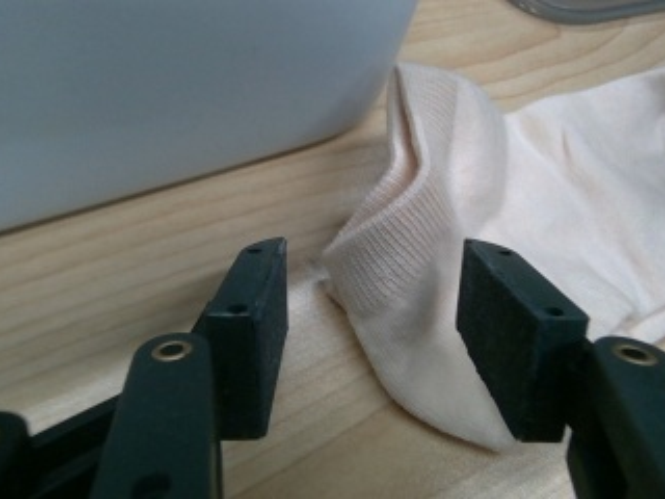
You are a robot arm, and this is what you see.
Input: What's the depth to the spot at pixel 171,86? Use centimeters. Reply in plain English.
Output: The estimated depth of the spot at pixel 171,86 from the camera is 9.6 centimeters.
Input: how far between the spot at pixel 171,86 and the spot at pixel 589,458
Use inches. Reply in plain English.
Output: The spot at pixel 171,86 and the spot at pixel 589,458 are 4.0 inches apart.
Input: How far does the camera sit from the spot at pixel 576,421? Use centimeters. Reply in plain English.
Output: The spot at pixel 576,421 sits 6.7 centimeters from the camera.
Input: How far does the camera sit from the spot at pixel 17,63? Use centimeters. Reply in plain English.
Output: In camera coordinates, the spot at pixel 17,63 has a depth of 7.6 centimeters.
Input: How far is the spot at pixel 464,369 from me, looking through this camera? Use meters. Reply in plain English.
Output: Looking through the camera, the spot at pixel 464,369 is about 0.097 meters away.
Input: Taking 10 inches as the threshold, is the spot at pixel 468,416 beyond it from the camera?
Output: No.
